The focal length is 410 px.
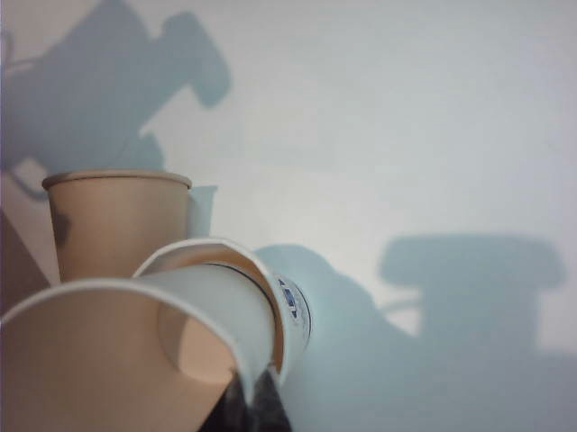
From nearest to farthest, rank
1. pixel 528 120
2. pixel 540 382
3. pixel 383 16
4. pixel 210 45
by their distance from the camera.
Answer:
pixel 540 382 → pixel 528 120 → pixel 383 16 → pixel 210 45

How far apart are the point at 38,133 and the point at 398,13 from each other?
26.8cm

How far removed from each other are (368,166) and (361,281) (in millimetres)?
66

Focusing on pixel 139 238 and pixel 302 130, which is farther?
pixel 302 130

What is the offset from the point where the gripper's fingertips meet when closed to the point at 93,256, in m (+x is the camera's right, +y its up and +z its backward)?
(-0.087, 0.017, -0.102)

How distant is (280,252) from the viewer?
243 mm

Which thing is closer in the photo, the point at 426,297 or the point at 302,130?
the point at 426,297

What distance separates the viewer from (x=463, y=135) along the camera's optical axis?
22.7cm

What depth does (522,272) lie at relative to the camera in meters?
0.208

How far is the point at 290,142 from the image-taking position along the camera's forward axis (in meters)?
0.253

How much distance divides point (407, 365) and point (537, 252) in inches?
3.44

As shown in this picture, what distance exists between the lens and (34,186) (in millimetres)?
299

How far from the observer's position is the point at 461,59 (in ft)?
0.769

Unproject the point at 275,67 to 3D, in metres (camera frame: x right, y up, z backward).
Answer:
(-0.012, 0.096, -0.265)

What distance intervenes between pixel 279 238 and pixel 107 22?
21.5 cm

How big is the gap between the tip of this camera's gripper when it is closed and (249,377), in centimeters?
0.5

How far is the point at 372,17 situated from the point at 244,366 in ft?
0.758

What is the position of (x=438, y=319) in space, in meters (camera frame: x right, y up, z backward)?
(0.075, -0.055, -0.214)

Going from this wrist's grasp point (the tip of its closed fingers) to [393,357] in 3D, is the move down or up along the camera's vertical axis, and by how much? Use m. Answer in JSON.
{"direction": "down", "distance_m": 0.038}

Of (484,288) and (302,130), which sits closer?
(484,288)

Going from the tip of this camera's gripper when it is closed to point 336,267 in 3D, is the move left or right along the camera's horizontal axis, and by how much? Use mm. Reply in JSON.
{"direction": "right", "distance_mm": 33}

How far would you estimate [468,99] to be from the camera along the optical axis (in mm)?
230

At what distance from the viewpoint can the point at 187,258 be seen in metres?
0.165

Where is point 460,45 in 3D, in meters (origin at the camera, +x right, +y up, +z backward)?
(0.095, 0.097, -0.236)

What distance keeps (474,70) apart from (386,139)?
6.1 centimetres

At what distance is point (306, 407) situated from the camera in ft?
0.733

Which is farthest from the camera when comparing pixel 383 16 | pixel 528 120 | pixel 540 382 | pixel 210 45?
pixel 210 45
